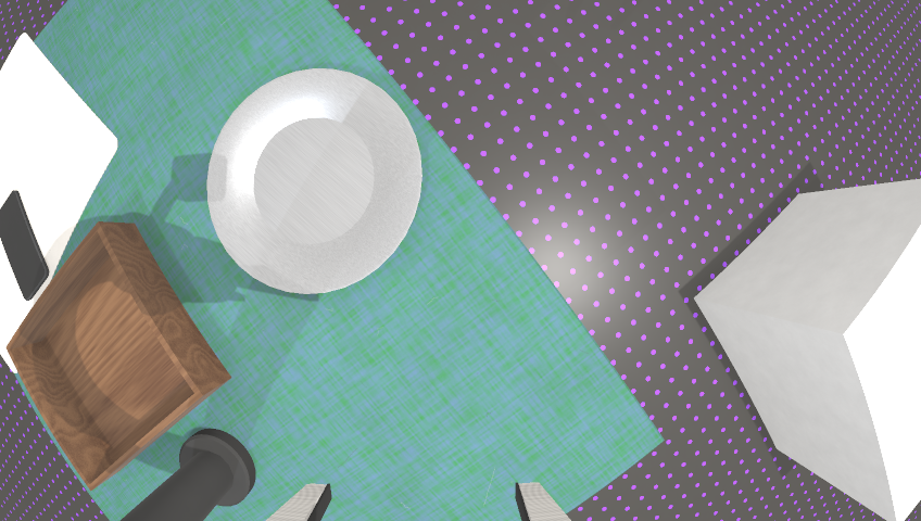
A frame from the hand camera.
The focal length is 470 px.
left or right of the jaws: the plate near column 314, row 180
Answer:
Left.
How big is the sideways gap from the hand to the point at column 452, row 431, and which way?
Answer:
Right 11 millimeters.
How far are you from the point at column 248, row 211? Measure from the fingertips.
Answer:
366 millimeters.
